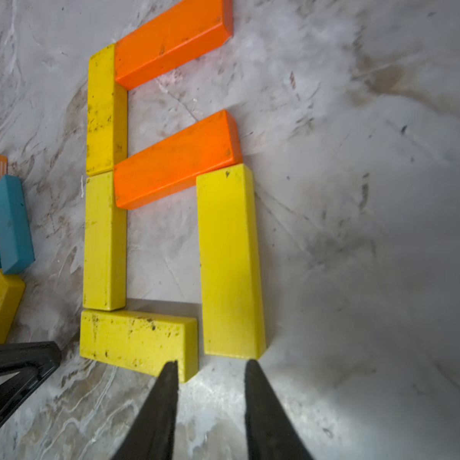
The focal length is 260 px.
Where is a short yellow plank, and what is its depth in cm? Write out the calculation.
Pixel: (108, 94)
Opposite edges: (106, 171), (108, 46)
Span in the image = sqrt((108 - 106)^2 + (171 - 46)^2) = 125 px
Real span: about 9.0 cm
Distance = focal length * real span / span in the image = 260 * 9.0 / 125 = 18.7 cm
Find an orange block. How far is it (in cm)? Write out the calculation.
Pixel: (159, 171)
Opposite edges: (164, 140), (187, 187)
Span in the image = sqrt((187 - 164)^2 + (187 - 140)^2) = 52 px
Real span: about 3.2 cm
Distance = focal length * real span / span in the image = 260 * 3.2 / 52 = 16.0 cm
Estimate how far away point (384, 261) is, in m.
0.11
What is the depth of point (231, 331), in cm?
12.6
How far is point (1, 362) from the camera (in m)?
0.16
